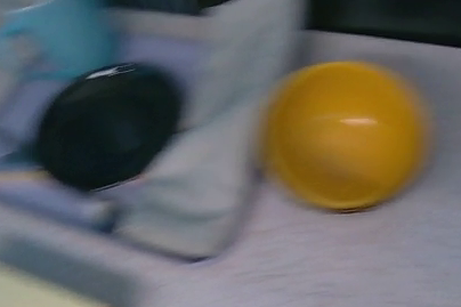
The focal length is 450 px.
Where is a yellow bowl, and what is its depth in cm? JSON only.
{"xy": [346, 135], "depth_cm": 33.8}
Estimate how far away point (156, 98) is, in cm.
42.1
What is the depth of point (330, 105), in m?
0.332
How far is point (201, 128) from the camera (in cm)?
36.7
